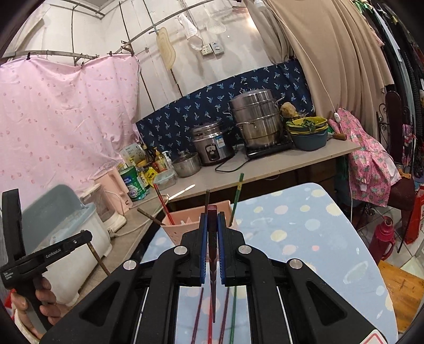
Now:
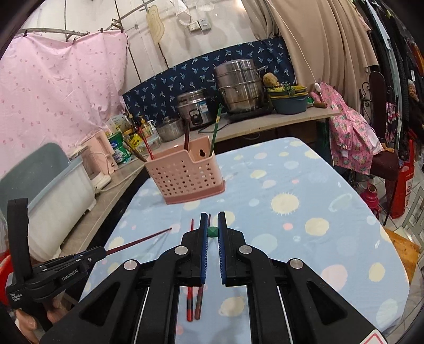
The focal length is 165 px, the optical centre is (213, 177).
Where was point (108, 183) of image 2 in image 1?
[123, 225]
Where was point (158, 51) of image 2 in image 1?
[171, 77]
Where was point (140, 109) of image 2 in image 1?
[155, 138]
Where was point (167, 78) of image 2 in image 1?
[182, 107]
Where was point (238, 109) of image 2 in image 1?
[257, 145]
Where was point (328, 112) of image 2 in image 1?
[349, 147]
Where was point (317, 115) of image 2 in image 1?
[338, 151]
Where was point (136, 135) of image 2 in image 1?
[150, 168]
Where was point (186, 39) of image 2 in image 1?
[199, 64]
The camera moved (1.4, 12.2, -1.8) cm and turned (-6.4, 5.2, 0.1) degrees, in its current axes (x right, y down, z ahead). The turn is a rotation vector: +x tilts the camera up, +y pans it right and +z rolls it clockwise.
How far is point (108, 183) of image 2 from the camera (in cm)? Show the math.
In image 1: (123, 225)
Lens distortion: too large to triangulate
Depth by eye ~ 65.9 cm
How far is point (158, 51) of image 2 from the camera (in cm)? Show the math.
In image 1: (171, 77)
Lens distortion: too large to triangulate
Depth by eye ~ 106.1 cm
